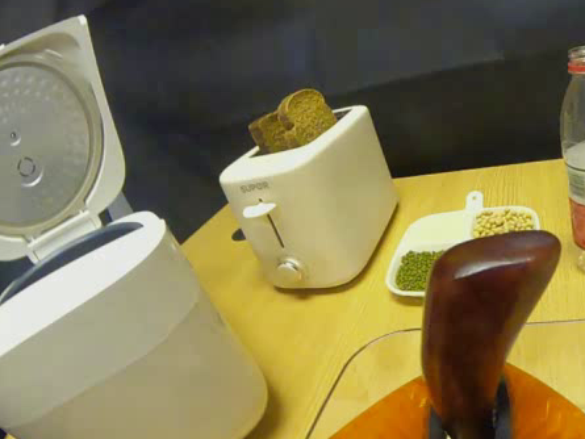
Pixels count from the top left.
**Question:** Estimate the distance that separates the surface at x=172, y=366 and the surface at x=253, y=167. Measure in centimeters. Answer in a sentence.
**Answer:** The distance is about 24.7 centimetres.

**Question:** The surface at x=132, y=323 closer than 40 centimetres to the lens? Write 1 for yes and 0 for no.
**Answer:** 1

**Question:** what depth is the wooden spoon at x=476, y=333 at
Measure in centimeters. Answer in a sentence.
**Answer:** The wooden spoon at x=476, y=333 sits about 8.0 centimetres away.

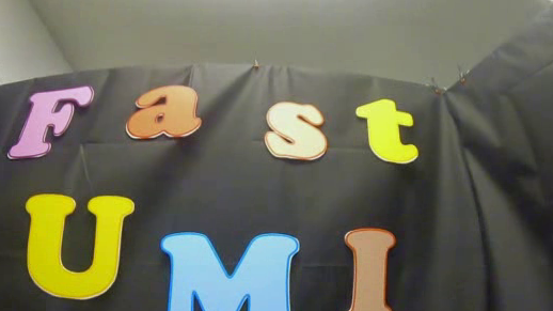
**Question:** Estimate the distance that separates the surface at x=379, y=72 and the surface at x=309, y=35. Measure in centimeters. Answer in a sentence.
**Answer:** The distance is about 59.9 centimetres.

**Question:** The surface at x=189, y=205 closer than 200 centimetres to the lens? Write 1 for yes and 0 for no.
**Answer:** 1

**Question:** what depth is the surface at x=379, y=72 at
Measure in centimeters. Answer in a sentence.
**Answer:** The surface at x=379, y=72 sits about 245.0 centimetres away.

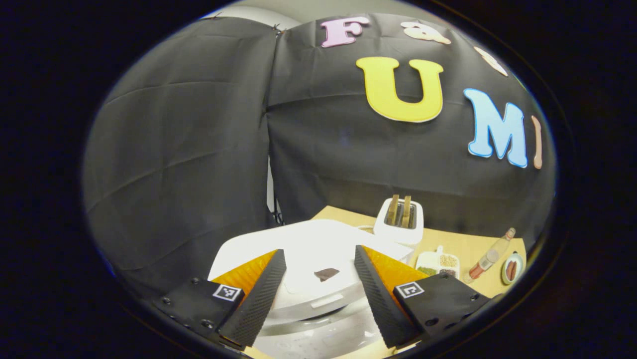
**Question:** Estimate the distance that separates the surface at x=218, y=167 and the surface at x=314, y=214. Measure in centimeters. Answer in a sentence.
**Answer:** The distance is about 58.4 centimetres.

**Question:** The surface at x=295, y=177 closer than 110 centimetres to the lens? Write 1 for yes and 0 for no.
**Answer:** 1

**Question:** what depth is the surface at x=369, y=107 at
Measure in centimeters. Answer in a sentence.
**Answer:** The surface at x=369, y=107 sits about 52.5 centimetres away.

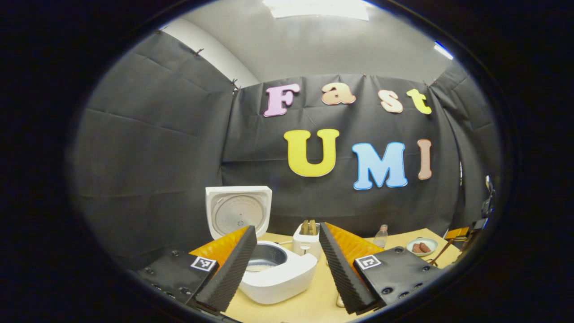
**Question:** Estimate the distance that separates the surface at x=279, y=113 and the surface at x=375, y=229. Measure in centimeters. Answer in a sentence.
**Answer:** The distance is about 115.9 centimetres.

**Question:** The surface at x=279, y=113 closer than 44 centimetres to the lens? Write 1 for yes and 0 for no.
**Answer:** 0

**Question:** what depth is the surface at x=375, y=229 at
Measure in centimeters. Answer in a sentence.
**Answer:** The surface at x=375, y=229 sits about 71.8 centimetres away.

